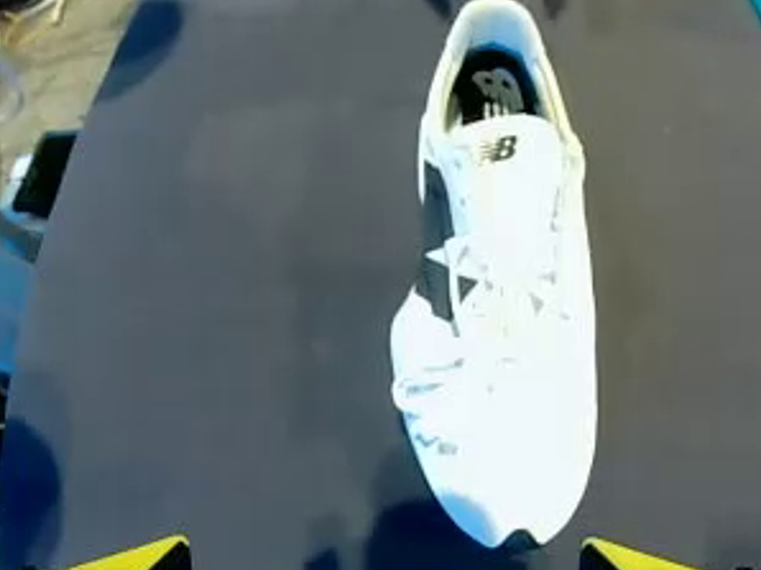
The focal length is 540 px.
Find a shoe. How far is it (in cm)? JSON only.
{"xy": [496, 318], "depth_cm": 23.8}
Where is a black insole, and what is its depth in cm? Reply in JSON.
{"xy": [491, 83], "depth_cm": 31.3}
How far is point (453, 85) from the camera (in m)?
0.290
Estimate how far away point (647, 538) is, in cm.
28.1
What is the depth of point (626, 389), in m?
0.303
